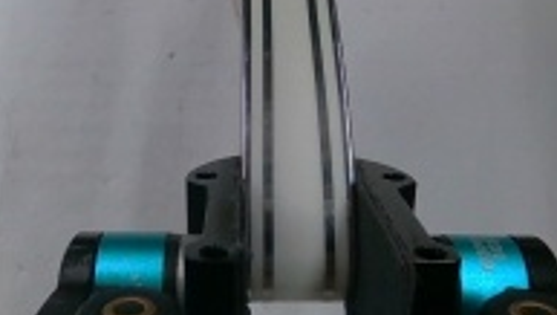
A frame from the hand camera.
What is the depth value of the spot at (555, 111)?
Around 11 in
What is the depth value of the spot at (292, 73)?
Around 4 in
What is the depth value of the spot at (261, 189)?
Around 3 in
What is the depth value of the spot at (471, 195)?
Around 10 in
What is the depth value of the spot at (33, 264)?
Around 9 in
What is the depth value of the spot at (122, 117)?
Around 10 in
